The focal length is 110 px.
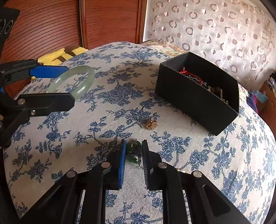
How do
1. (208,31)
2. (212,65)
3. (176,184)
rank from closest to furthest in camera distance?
1. (176,184)
2. (212,65)
3. (208,31)

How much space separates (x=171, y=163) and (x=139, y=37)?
1.434 meters

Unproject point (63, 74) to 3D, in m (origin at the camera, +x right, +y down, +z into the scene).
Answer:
(-0.102, -0.053, 0.126)

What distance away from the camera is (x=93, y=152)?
0.391 ft

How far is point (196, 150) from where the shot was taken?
12.9 centimetres

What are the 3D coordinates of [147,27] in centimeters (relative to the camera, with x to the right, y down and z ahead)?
(20.3, -168.8, 180.4)

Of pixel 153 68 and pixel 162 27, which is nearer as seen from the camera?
pixel 153 68

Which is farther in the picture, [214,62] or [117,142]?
[214,62]

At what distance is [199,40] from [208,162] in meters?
2.060

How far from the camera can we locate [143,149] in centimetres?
10.1

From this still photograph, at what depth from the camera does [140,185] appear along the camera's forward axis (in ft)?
0.330

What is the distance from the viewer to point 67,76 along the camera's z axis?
0.428 ft

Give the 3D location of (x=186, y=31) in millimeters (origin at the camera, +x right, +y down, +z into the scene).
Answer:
(839, -1382, 1467)

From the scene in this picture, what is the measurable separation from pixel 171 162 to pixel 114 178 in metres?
0.076

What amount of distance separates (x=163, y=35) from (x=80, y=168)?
90.90 inches

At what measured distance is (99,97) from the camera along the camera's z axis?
6.92 inches

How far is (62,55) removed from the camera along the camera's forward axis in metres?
0.458

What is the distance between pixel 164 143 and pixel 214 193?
0.300 feet

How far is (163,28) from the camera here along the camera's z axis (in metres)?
1.661

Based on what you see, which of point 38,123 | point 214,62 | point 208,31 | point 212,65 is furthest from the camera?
point 214,62

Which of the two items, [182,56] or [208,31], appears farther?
[208,31]

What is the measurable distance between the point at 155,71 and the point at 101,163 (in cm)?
21.8

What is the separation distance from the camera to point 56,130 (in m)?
0.131
